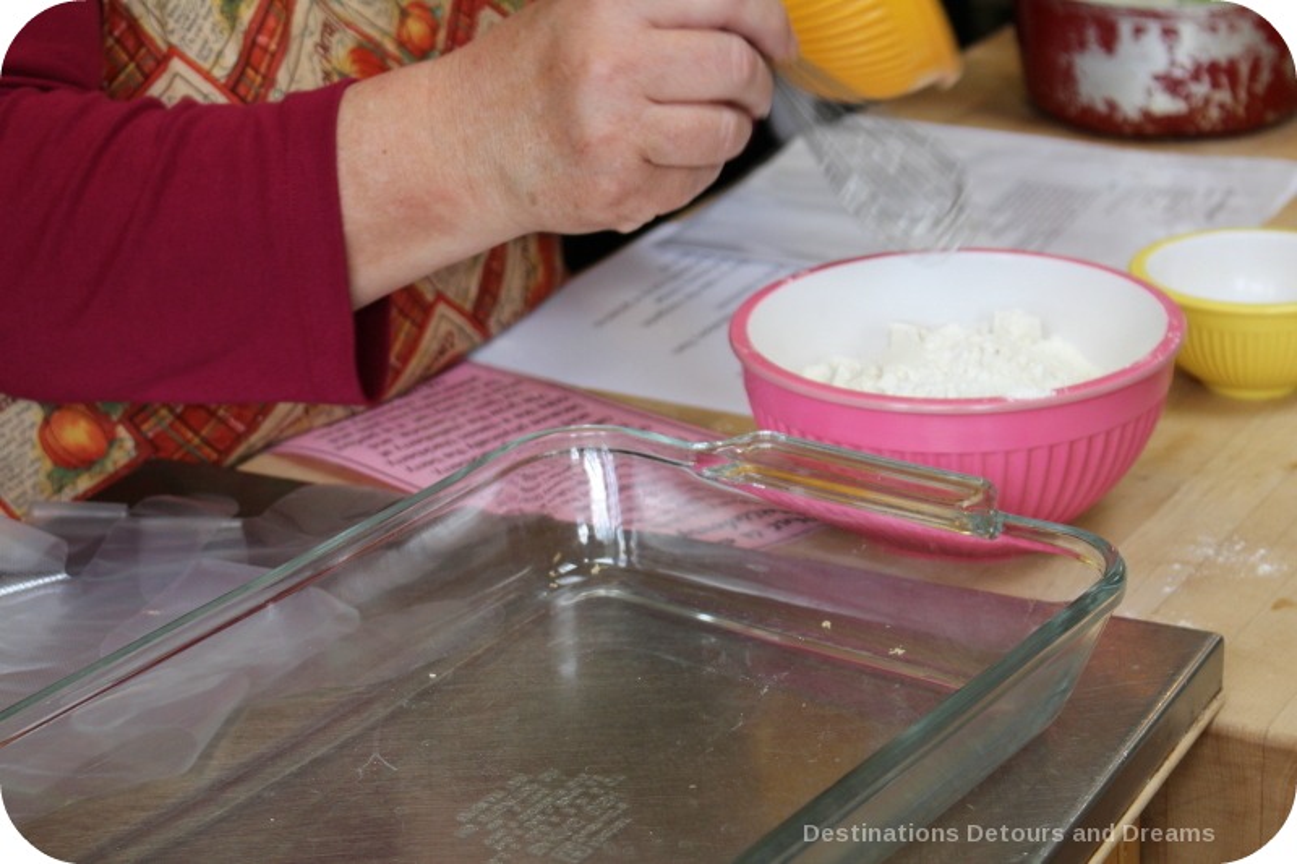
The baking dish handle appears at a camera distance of 36 inches.
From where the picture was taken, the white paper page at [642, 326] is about 47 inches away.
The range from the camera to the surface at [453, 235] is 41 inches.
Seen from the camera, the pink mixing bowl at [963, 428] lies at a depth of 37 inches.
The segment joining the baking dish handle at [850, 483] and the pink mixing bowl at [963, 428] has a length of 2 inches.
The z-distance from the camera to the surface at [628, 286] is 50 inches.
